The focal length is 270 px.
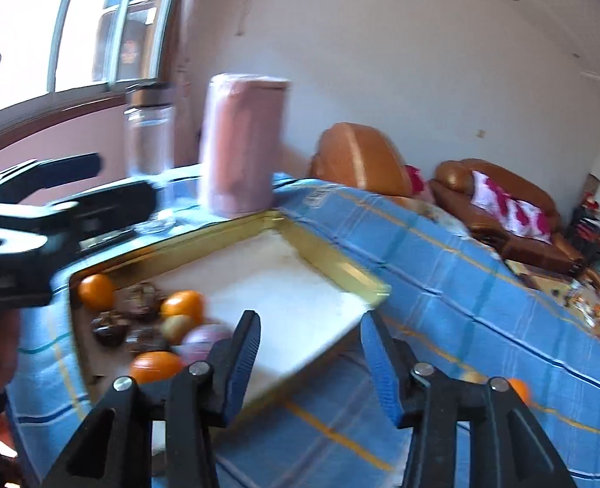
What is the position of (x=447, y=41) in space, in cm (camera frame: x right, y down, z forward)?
(137.8, -194.1, 169.3)

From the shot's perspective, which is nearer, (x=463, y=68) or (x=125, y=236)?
(x=125, y=236)

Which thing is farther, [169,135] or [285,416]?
[169,135]

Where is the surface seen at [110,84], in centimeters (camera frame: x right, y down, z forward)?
(-116.5, -97.3, 109.4)

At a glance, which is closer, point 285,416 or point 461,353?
point 285,416

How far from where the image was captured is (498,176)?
2127 mm

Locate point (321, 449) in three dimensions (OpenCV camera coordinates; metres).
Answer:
(0.015, 0.159, 0.161)

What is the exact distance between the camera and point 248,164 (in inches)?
15.12

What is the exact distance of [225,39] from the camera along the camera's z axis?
1.821 m

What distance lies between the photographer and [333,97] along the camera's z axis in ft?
6.990

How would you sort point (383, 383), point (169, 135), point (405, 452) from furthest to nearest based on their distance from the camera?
point (169, 135), point (405, 452), point (383, 383)

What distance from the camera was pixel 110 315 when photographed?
0.635 ft

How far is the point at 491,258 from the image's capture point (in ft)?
1.091

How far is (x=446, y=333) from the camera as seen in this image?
0.920 feet

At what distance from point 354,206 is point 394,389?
0.375 m

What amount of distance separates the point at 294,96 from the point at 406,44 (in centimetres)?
117.9

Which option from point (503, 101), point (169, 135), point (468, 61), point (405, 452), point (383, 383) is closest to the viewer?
point (383, 383)

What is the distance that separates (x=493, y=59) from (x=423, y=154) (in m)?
1.426

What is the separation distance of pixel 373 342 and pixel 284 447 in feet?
0.445

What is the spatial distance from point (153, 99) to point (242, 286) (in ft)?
0.865

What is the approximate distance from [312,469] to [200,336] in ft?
0.437

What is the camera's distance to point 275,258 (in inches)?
13.69

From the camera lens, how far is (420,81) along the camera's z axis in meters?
1.964
